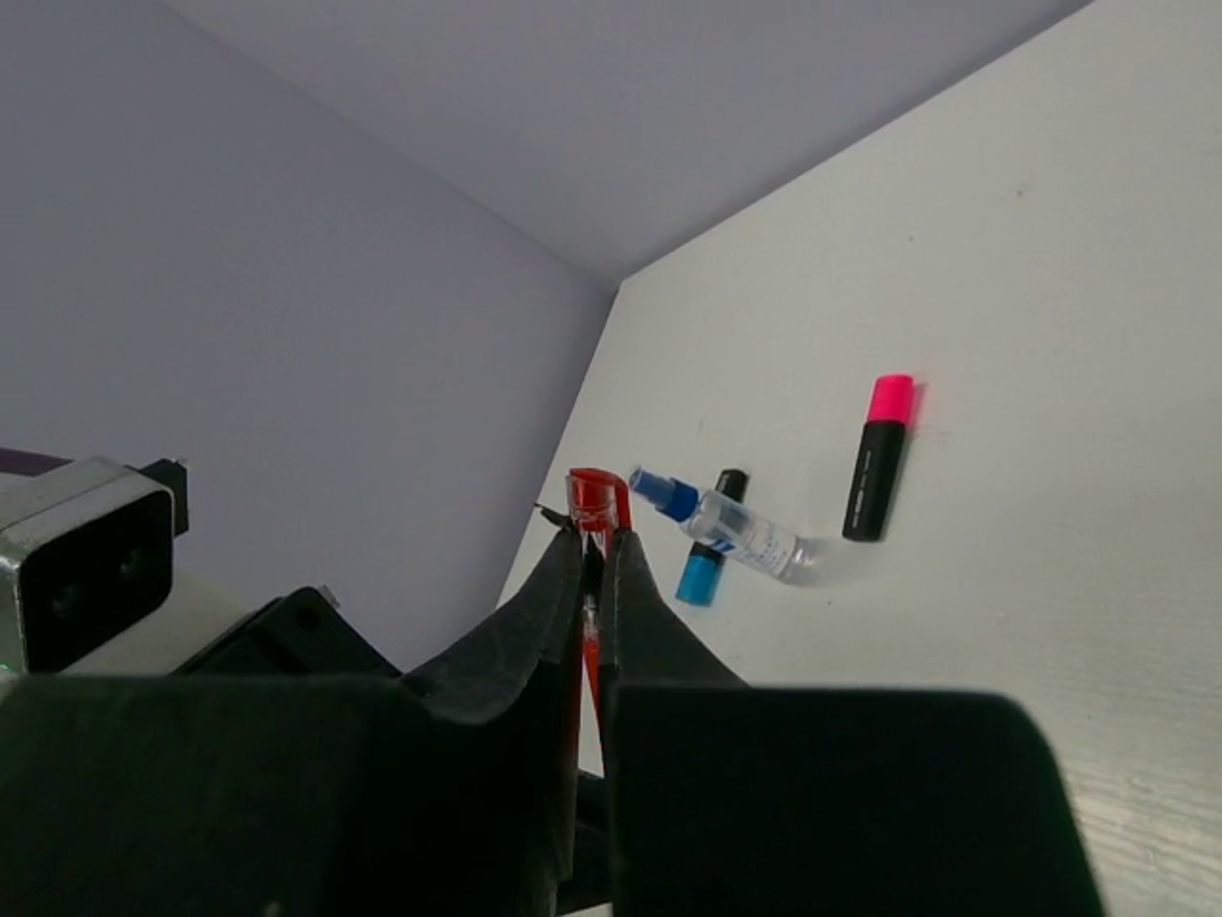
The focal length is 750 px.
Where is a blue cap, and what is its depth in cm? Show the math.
Location: (673, 497)
Edges: (631, 477), (694, 509)
Apparent size = √((694 − 631)² + (509 − 477)²) = 71 px
Actual size ≈ 4.2 cm
Depth = focal length × actual size / apparent size = 750 × 4.2 / 71 = 44.4 cm
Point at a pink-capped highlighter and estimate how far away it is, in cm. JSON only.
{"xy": [881, 449], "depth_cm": 44.1}
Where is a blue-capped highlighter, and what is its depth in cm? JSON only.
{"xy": [697, 583], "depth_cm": 53.5}
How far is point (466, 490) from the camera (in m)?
0.899
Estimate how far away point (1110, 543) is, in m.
0.320
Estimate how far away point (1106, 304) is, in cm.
37.4
